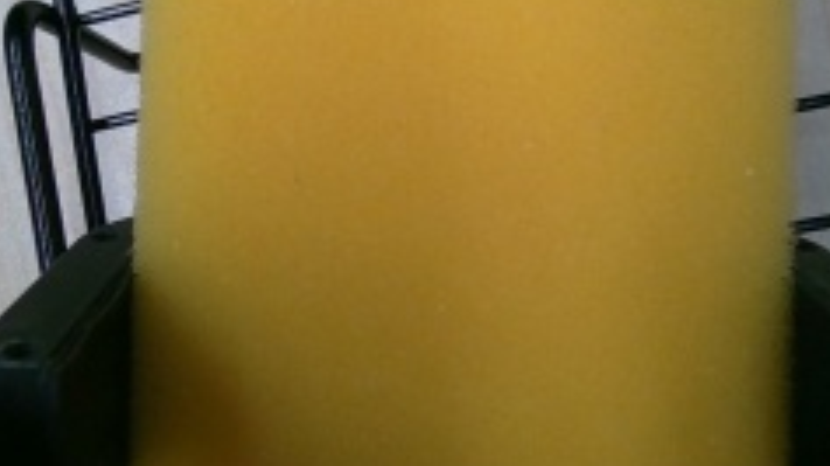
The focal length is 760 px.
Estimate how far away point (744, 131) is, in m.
0.068
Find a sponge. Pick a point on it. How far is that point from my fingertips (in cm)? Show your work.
Where the fingertips would meet: pixel (423, 247), depth: about 11.2 cm
Sponge: pixel (464, 204), depth: about 6.7 cm
Forward = object depth - fingertip depth = 6.7 - 11.2 = -4.5 cm
Right of the fingertips: about 0.0 cm
Down from the fingertips: about -0.6 cm
Distance = sqrt(forward^2 + right^2 + down^2) = sqrt((-4.5)^2 + 0.0^2 + (-0.6)^2) = 4.5 cm
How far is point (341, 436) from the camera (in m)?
0.068
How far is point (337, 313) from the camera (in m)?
0.068
